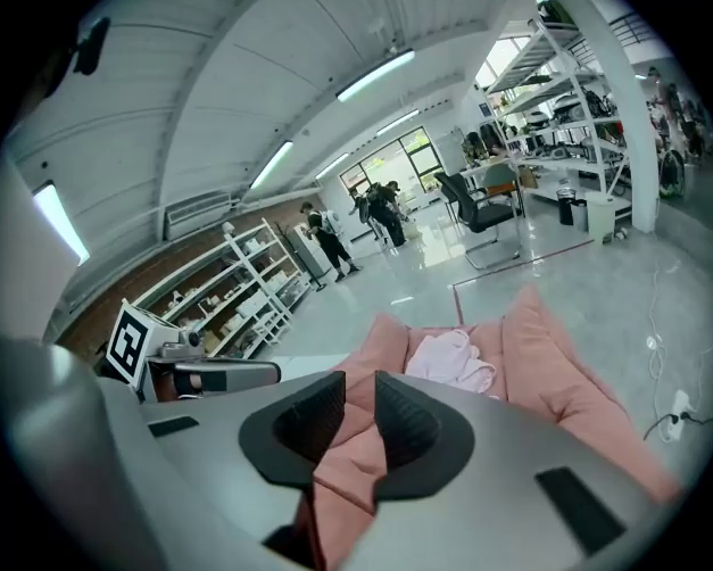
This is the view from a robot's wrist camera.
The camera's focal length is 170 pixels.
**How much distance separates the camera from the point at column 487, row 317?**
around 3.4 ft

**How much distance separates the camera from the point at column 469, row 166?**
around 7.8 ft

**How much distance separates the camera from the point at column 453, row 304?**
around 4.4 ft

